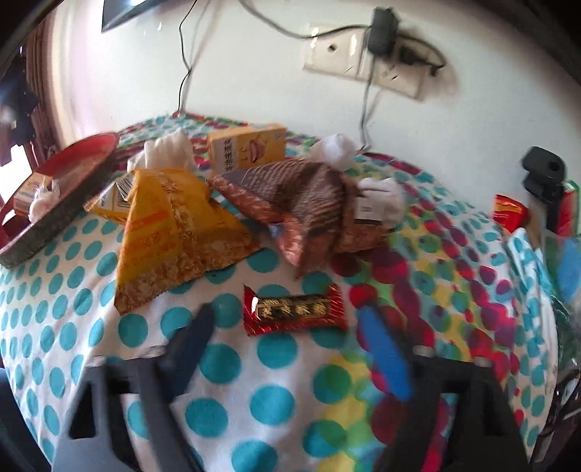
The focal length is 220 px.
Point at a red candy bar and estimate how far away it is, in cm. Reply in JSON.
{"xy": [294, 309], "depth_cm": 12.1}
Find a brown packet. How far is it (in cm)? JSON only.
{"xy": [298, 203], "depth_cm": 14.2}
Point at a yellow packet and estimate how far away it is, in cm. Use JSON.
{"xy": [163, 225], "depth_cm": 11.7}
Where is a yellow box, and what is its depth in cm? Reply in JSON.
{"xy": [247, 147], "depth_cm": 21.6}
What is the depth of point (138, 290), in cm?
11.4
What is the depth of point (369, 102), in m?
0.258
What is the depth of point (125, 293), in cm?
10.7
